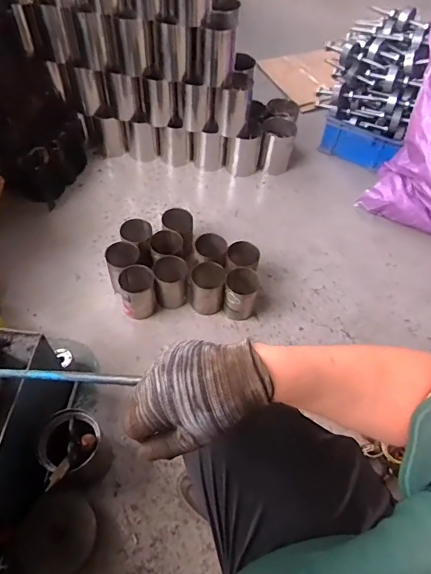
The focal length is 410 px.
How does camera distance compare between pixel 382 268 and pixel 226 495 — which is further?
pixel 382 268

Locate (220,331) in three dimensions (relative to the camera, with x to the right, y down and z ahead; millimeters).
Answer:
(15, 123, 1133)

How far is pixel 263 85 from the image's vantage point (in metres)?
1.88

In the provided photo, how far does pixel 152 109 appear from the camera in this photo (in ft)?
4.49

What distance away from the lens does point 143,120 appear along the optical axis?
1.41 m

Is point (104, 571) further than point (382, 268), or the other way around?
point (382, 268)

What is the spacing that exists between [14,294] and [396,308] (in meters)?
1.10

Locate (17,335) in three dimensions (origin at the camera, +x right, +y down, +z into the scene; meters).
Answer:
(-0.393, 0.097, 0.824)

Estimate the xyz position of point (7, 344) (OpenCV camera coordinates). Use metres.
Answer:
(-0.408, 0.114, 0.812)

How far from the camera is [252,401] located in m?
0.38

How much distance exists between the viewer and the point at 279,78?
1.84 meters

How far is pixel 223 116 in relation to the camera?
1.37 meters

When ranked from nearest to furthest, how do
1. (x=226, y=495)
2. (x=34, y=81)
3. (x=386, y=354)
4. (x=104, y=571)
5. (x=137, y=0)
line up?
(x=386, y=354) → (x=226, y=495) → (x=104, y=571) → (x=137, y=0) → (x=34, y=81)

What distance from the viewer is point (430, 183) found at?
4.132 feet

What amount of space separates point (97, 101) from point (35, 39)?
0.780ft

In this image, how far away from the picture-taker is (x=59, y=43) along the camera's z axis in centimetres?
124.5

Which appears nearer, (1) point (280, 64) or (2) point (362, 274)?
(2) point (362, 274)

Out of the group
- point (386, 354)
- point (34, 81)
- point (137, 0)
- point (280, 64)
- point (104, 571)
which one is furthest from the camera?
point (280, 64)

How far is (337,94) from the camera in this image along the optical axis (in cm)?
144.9

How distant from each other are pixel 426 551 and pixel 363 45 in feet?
5.02

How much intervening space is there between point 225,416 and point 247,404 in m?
0.02

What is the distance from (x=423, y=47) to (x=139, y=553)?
159.3 cm

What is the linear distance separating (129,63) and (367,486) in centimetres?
127.6
